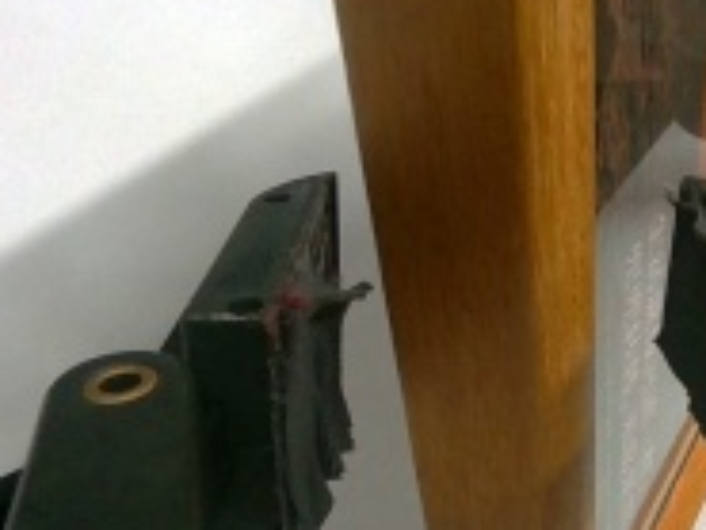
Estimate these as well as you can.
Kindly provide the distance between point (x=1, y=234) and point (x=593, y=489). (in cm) 15.3 cm.
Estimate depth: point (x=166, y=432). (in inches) 2.6 in.
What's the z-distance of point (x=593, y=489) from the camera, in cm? 9.4 cm.
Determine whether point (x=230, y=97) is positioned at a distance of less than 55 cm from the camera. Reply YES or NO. YES.
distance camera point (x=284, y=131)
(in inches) 9.4 in.
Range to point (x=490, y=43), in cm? 6.3 cm.
